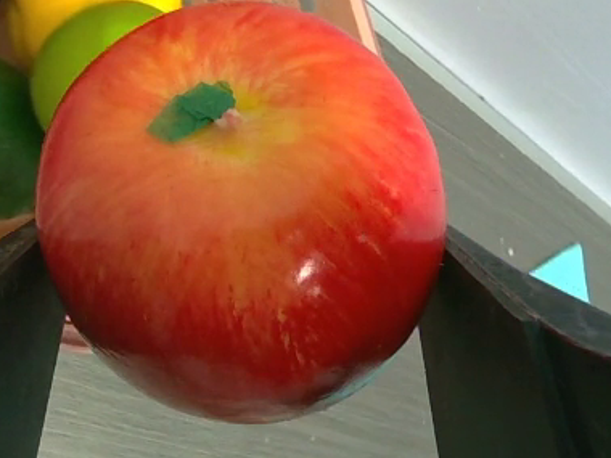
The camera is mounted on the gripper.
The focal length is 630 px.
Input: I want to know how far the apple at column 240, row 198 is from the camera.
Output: 0.098 meters
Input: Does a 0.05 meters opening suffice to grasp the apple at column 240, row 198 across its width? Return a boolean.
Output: false
